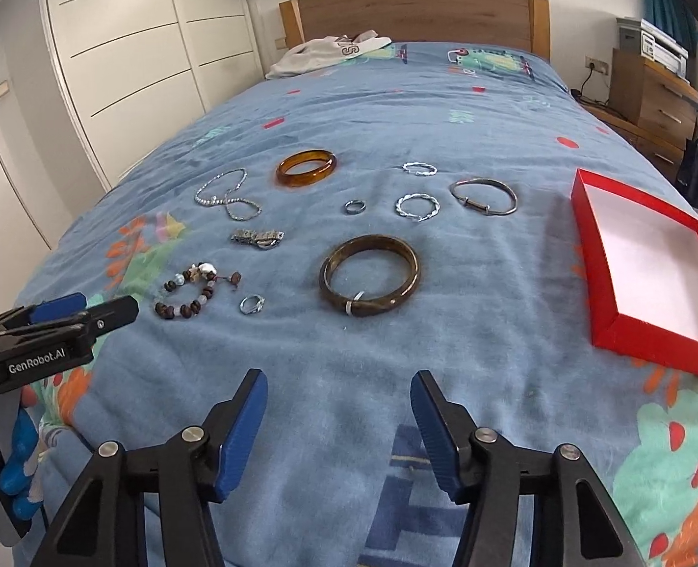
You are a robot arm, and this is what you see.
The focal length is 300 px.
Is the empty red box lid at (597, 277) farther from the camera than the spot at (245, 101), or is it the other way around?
The spot at (245, 101).

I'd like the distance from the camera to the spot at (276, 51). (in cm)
157 cm.

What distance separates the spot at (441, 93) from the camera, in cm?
59 cm.

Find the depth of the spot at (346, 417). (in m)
0.16 m.

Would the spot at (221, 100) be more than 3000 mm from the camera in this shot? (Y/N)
N.

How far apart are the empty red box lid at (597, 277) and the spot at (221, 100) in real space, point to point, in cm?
184 cm.

